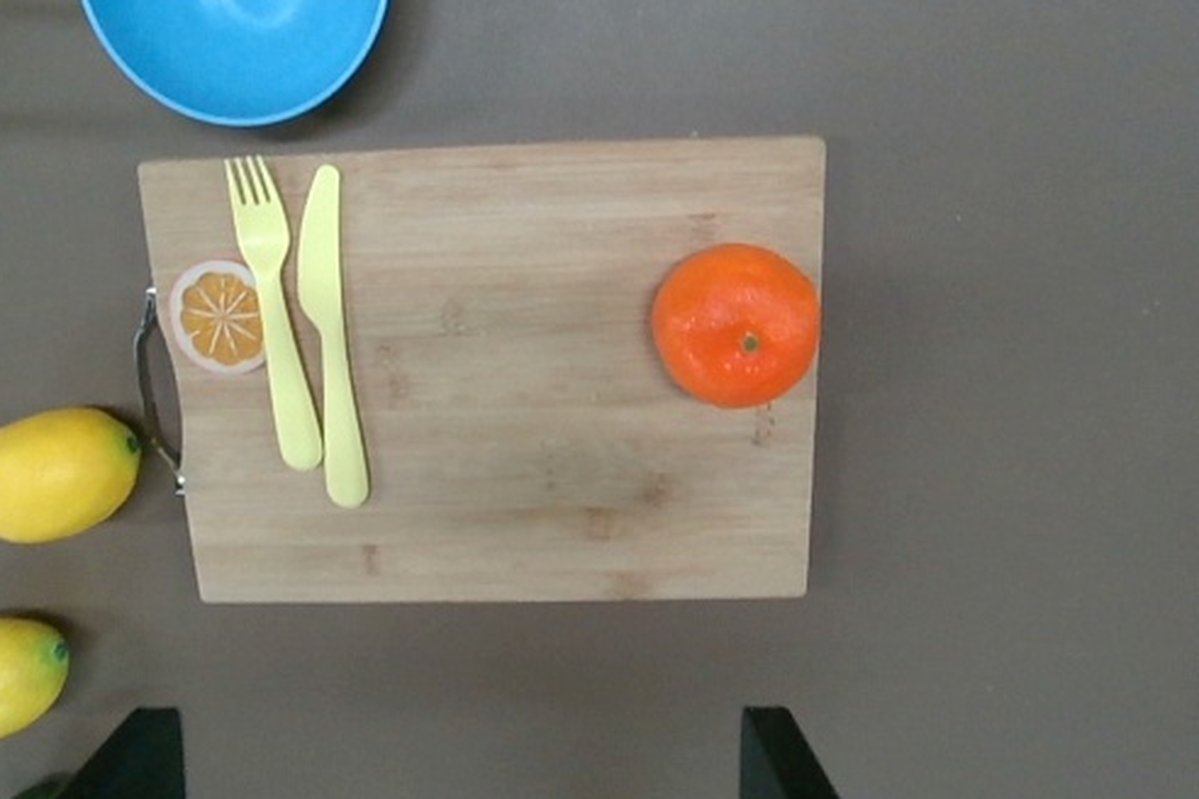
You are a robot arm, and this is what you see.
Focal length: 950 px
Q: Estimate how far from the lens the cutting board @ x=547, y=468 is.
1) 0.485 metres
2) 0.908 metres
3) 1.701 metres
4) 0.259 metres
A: 1
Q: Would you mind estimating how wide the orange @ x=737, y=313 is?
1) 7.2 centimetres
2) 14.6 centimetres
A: 1
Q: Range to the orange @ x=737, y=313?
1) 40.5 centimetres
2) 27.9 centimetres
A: 1
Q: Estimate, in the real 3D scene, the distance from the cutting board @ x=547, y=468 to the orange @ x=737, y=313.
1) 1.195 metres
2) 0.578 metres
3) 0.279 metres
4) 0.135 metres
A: 4
